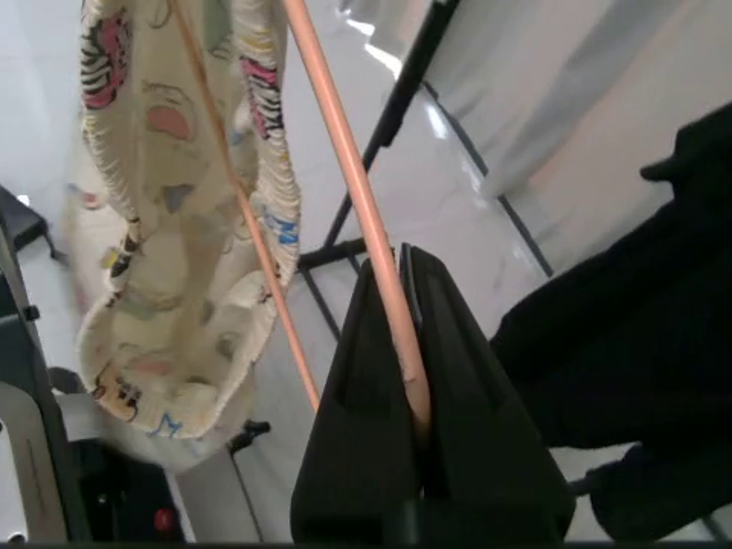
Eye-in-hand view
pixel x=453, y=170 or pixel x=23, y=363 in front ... pixel x=23, y=363
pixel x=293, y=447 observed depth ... 1.091 m
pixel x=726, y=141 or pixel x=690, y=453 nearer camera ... pixel x=690, y=453
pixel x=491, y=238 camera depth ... 1.604 m
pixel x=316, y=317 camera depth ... 1.269 m
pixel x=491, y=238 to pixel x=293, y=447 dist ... 0.916 m
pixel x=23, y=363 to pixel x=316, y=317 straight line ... 0.977 m
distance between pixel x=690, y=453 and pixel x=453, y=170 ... 1.345 m
